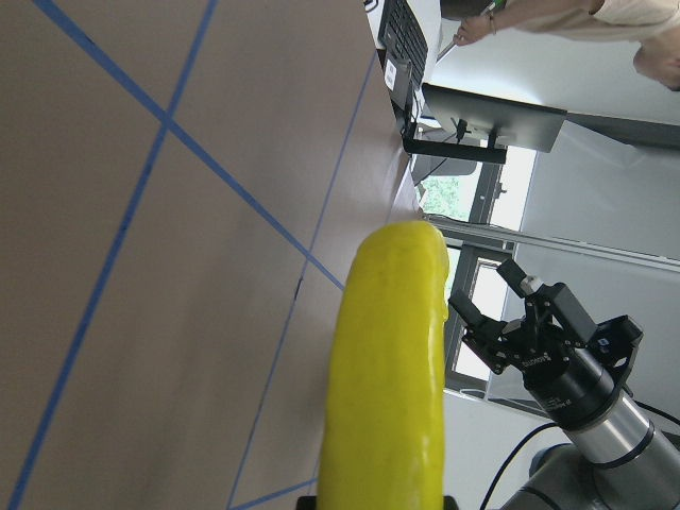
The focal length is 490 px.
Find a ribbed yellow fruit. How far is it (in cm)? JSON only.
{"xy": [384, 435], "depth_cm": 15.9}
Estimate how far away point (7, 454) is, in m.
0.359
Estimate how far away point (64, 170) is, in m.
0.353
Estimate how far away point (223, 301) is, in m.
0.590
